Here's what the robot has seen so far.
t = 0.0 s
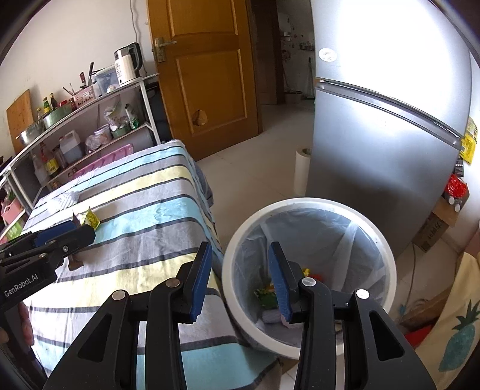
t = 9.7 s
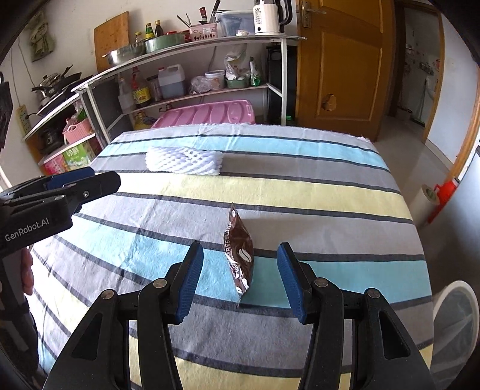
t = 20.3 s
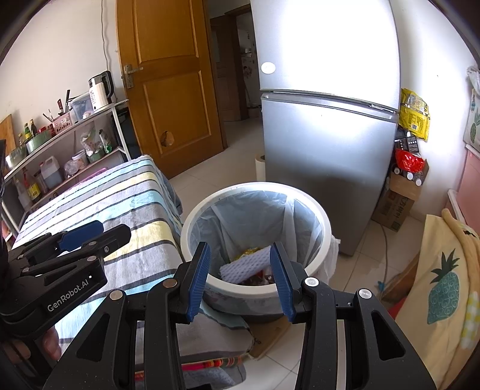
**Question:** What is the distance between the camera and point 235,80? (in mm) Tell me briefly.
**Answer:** Depth: 2425 mm.

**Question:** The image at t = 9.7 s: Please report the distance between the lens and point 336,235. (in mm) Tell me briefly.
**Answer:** I'd estimate 162 mm.

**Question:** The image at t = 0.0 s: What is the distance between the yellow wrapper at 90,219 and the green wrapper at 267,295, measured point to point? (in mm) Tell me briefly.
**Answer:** Somewhere around 341 mm.

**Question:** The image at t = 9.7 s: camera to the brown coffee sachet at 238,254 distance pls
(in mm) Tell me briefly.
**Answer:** Depth: 142 mm.

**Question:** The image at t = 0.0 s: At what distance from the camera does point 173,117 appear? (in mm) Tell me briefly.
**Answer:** Looks like 1100 mm.

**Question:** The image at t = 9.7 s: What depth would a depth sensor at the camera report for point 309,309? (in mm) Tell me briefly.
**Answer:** I'd say 64 mm.

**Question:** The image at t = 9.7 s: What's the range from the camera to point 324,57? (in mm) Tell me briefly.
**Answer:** Looks like 721 mm.

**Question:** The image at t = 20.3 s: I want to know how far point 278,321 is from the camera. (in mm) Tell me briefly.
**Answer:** About 382 mm.

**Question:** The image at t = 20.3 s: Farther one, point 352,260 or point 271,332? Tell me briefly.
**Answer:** point 352,260

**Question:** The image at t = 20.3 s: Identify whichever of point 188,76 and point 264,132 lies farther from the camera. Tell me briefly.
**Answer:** That would be point 188,76.

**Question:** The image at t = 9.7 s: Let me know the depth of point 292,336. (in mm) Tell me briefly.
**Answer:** Somewhere near 107 mm.

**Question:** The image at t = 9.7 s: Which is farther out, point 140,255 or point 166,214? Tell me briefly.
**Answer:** That's point 166,214.

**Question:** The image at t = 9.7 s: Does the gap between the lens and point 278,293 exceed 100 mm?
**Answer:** yes

